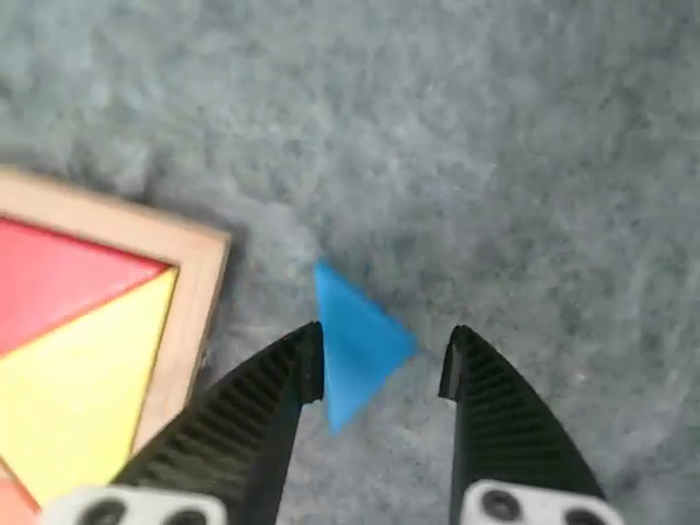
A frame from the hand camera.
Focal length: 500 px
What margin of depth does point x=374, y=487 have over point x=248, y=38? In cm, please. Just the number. 2.7
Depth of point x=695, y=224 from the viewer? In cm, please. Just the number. 13.6
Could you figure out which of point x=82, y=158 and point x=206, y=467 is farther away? point x=82, y=158
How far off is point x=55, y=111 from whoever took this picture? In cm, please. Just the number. 12.5
